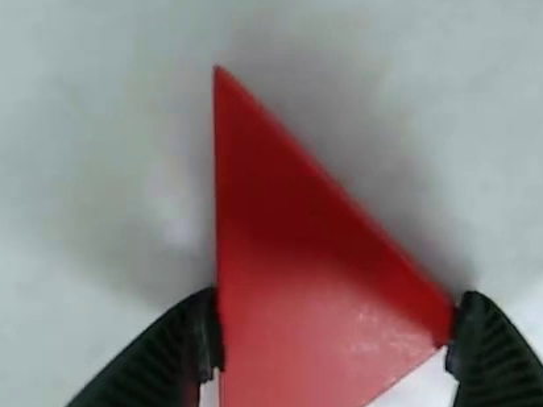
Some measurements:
The red triangle @ x=295, y=299 is at a depth of 12.0 centimetres.
In the real scene, the red triangle @ x=295, y=299 and pixel x=124, y=237 are separated by 3.7 centimetres, point to point.
In this image, the depth of pixel x=102, y=9 is roughly 10.7 centimetres.
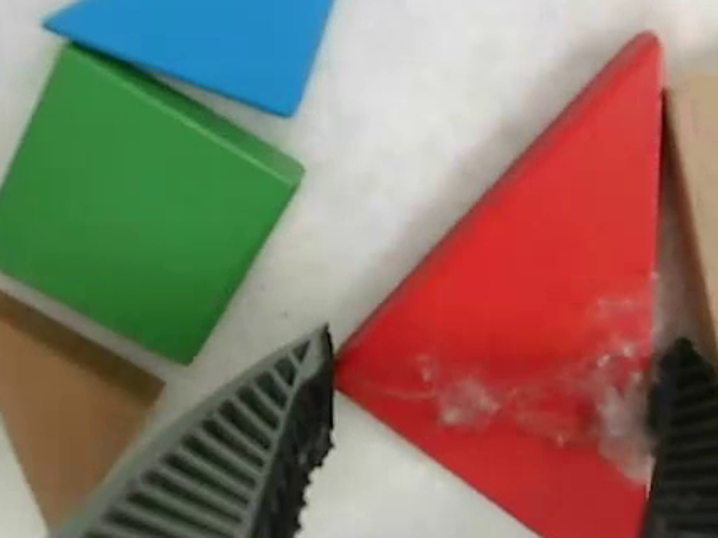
The red triangle @ x=542, y=256 is at a depth of 10.8 centimetres.
In the real scene, the tray @ x=710, y=205 and the red triangle @ x=542, y=256 are separated by 2.4 centimetres, point to point.
In this image, the depth of pixel x=695, y=279 is roughly 11.3 centimetres.
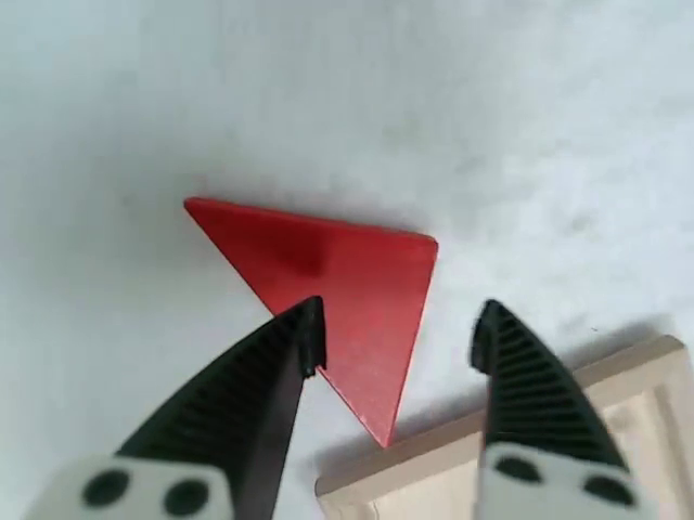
The square wooden tray @ x=428, y=467 is at a depth of 16.9 centimetres.
In the real scene, the red triangle @ x=326, y=272 and the square wooden tray @ x=428, y=467 are separated by 7.7 centimetres, point to point.
In this image, the depth of pixel x=97, y=96 is roughly 13.8 centimetres.
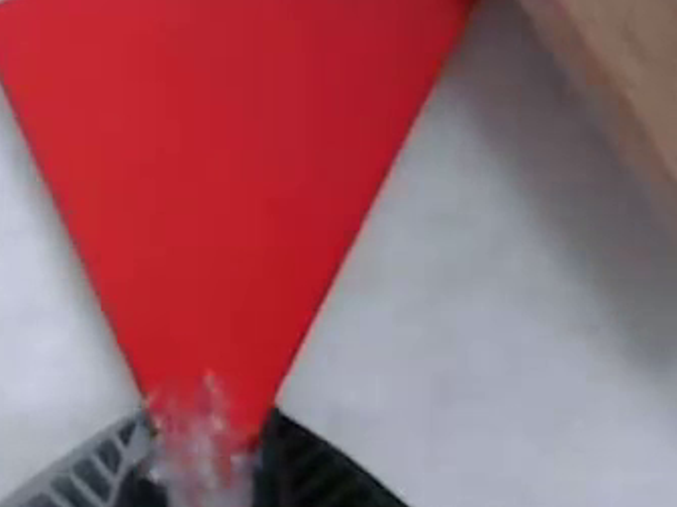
Pixel x=564, y=291 is at a depth of 12.5 centimetres.
In the real scene, the tray @ x=637, y=57 and the red triangle @ x=231, y=138 are separated by 4.6 centimetres, point to point.
In this image, the depth of the tray @ x=637, y=57 is roughly 10.3 centimetres.
